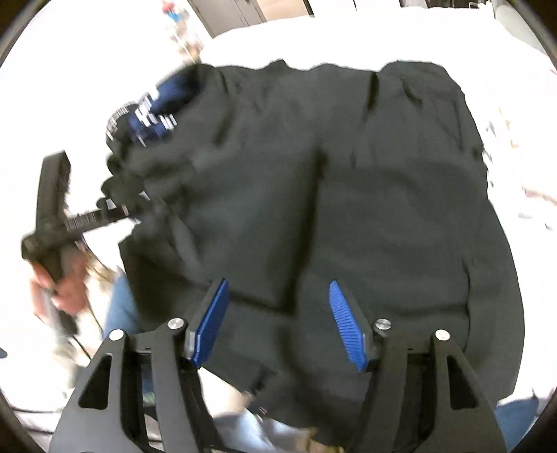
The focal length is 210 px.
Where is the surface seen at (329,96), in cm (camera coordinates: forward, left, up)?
(30.4, -8.7, 22.2)

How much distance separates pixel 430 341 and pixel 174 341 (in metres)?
0.099

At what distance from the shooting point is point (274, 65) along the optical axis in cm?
42.6

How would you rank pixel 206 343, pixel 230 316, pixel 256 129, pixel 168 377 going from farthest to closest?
pixel 256 129
pixel 230 316
pixel 206 343
pixel 168 377

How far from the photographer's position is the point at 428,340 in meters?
0.061

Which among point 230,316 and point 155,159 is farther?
point 155,159

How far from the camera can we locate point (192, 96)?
405 millimetres

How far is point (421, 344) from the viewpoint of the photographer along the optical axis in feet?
0.199

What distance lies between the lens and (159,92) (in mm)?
383

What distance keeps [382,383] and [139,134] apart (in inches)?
22.69

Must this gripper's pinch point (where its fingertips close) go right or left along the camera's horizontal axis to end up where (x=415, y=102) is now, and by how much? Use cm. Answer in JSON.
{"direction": "right", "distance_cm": 22.6}

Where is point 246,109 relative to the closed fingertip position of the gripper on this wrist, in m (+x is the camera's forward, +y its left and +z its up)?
(0.232, 0.060, 0.263)

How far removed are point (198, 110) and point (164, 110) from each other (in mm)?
94

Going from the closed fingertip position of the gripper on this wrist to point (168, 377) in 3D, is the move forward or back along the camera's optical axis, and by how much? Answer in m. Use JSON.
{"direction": "back", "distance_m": 0.082}

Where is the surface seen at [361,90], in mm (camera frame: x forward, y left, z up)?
(280, -139, 229)

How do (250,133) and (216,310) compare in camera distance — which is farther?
(250,133)

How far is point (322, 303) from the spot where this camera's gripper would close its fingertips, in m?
0.072

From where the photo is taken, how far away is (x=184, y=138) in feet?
1.194

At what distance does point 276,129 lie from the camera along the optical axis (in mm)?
311

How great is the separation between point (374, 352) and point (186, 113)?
19.91 inches

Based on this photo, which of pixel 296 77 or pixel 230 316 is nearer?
pixel 230 316

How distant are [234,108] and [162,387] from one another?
43.4 cm

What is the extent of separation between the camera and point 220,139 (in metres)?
0.343

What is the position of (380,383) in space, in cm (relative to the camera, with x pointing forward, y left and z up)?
(4.6, -3.1, -4.6)

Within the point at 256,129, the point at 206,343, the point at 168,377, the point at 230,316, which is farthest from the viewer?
the point at 256,129

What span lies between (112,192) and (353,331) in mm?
576

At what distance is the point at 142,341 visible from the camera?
0.211 feet
